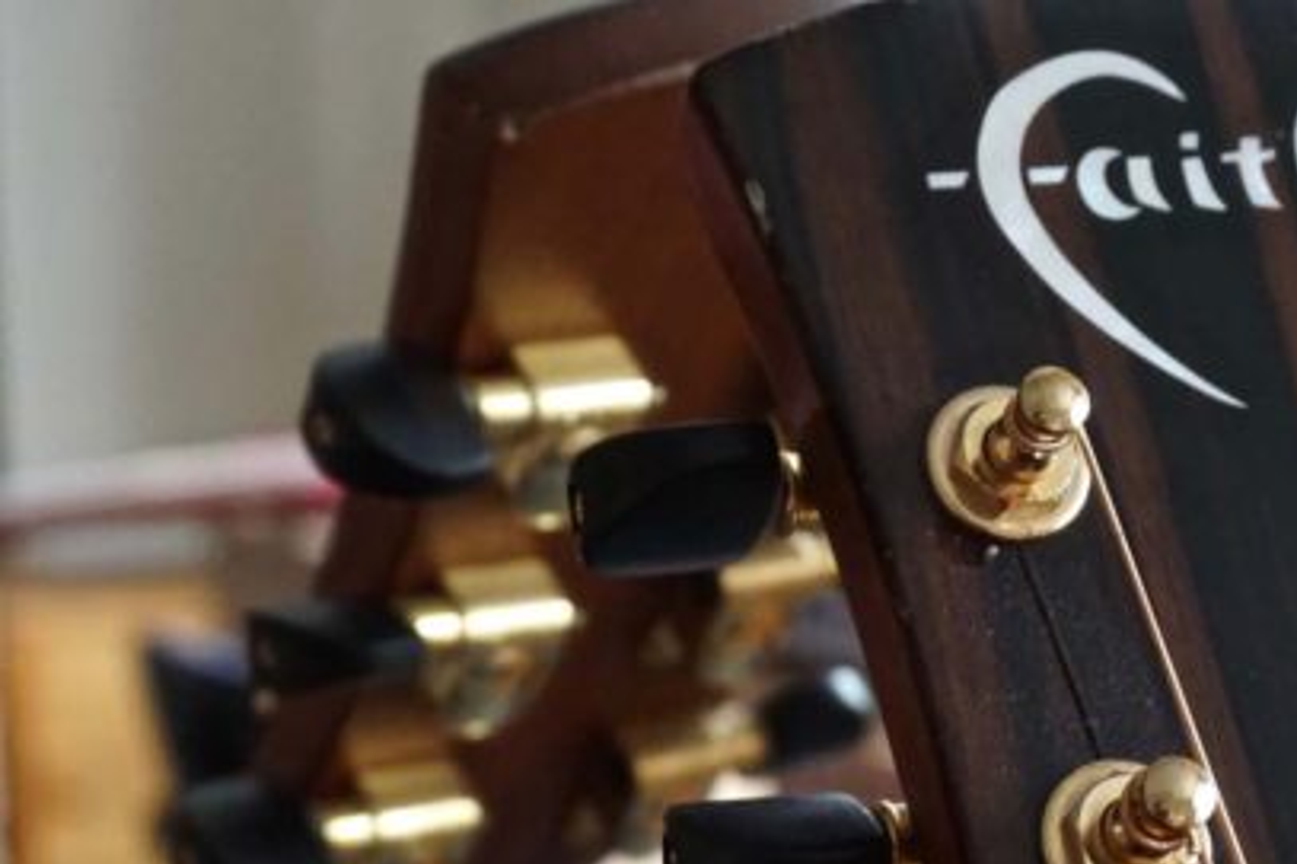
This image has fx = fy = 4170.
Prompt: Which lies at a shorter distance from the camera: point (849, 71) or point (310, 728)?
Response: Point (849, 71).

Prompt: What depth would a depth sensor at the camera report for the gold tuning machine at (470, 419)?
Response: 15.8 in.

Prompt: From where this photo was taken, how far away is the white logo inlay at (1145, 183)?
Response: 14.2 in.

